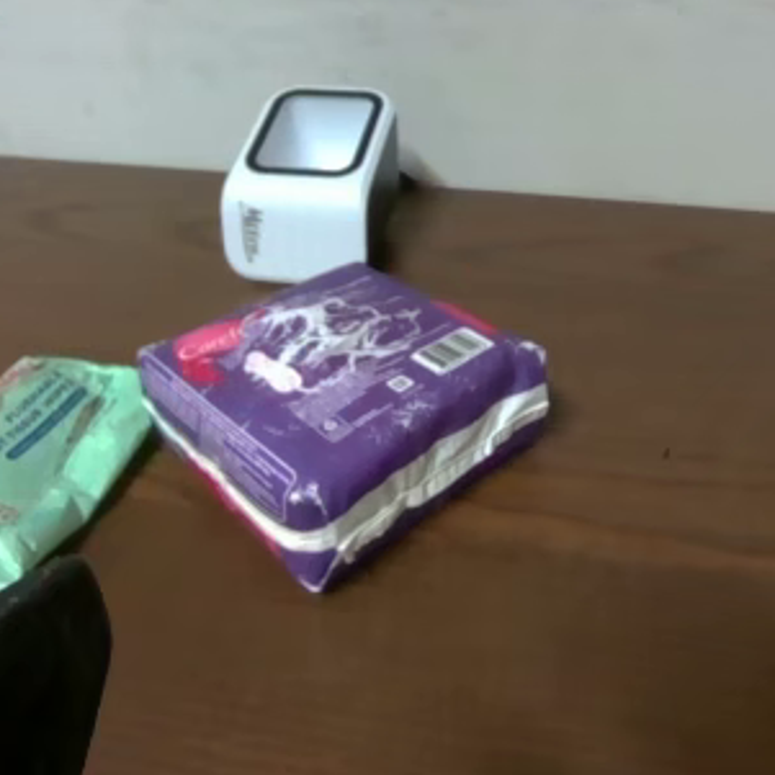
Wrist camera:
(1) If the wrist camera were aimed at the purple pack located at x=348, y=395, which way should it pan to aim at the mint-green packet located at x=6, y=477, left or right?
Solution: Left.
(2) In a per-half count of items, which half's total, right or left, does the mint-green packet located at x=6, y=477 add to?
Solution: Left.
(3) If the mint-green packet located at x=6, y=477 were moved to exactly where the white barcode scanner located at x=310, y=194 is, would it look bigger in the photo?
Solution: No.
